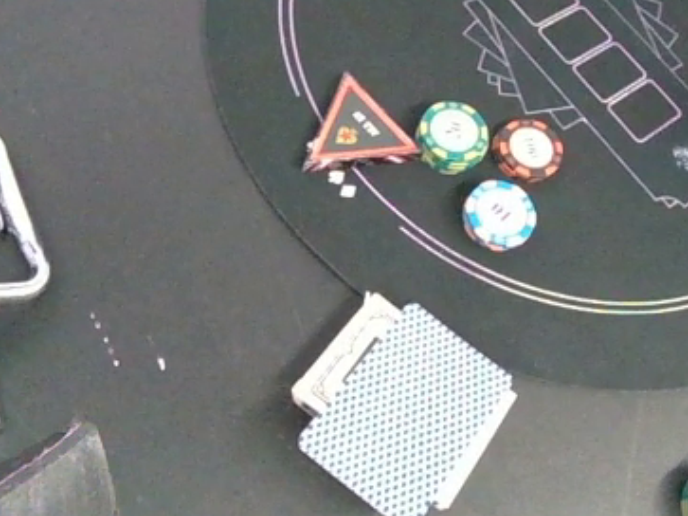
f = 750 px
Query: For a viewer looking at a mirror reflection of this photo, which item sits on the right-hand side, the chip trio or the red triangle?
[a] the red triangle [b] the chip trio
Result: a
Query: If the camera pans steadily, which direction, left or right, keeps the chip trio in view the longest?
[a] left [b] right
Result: b
